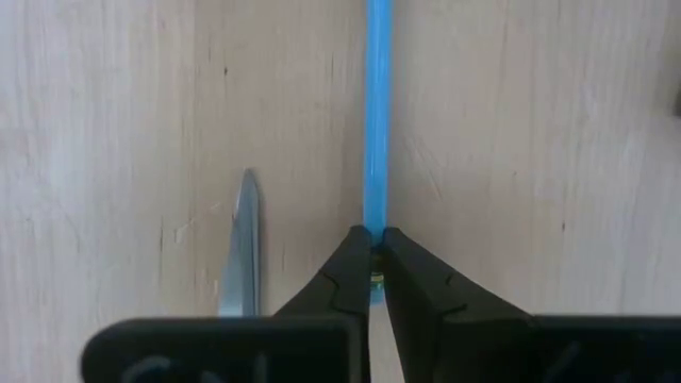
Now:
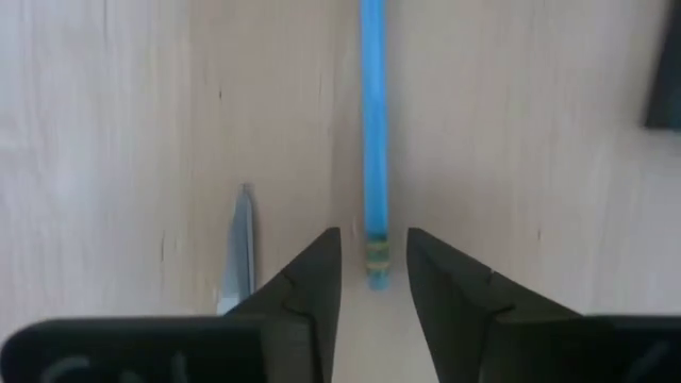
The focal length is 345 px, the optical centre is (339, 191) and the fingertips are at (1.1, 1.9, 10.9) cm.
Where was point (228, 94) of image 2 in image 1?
[234, 71]
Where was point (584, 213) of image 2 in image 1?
[610, 209]
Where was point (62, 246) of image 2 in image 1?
[55, 240]
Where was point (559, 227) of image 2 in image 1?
[583, 224]
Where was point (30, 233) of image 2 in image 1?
[21, 223]
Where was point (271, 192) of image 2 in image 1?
[275, 187]
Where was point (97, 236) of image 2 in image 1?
[92, 229]
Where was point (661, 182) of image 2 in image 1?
out of view
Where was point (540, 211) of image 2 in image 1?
[562, 207]
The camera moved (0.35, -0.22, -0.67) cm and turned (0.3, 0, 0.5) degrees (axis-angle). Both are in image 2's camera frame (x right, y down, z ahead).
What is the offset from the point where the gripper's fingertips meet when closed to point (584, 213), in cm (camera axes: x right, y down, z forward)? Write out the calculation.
Same point in image 1: (610, 209)
Lens distortion: small
With the camera's turn undone = (610, 209) rotated by (-0.3, 0, -0.5) degrees = (610, 208)
Shift in x = 610 - 584 = 26 px
Pixels from centre = 610 - 339 = 271 px
Depth = (focal length * move right - pixels from centre * move ahead) / shift = (345 * 0.35 - 271 * (-0.67)) / 26 = (120.75 - (-181.57)) / 26 = 302.32 / 26 = 11.6 cm
Right of the camera = (x - centre x) * depth / focal length = (584 - 339) * 11.6 / 345 = 8.2 cm
Down from the camera = (y - centre y) * depth / focal length = (213 - 191) * 11.6 / 345 = 0.7 cm
Offset = (right, down, depth) - fingertips = (8.2, 0.7, 11.6) - (1.1, 1.9, 10.9) = (7.1, -1.2, 0.7) cm
Between the fingers? no
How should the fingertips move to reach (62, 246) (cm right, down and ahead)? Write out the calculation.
Same point in image 1: (55, 240)
Lens distortion: small
With the camera's turn undone = (55, 240) rotated by (-0.3, 0, -0.5) degrees = (55, 244)
Shift in x = 55 - 62 = -7 px, too small to triangulate
Depth by eye ~ 12.0 cm
Right of the camera ~ -9.8 cm
Down from the camera ~ 1.9 cm
Offset = (right, down, depth) - fingertips = (-9.8, 1.9, 12.0) - (1.1, 1.9, 10.9) = (-10.9, 0.0, 1.1) cm
Between the fingers? no
